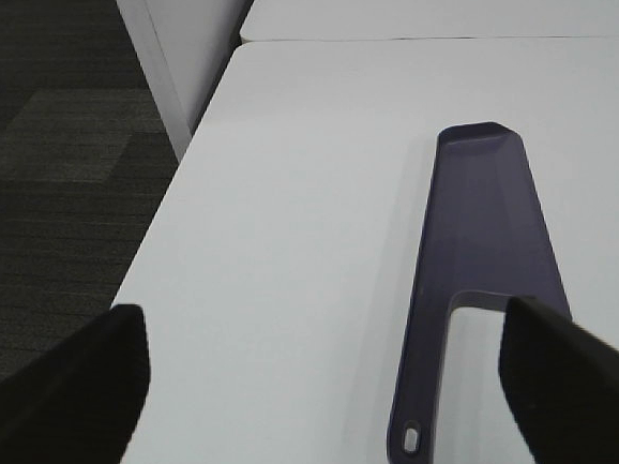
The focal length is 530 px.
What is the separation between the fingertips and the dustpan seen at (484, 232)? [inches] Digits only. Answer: 14.7
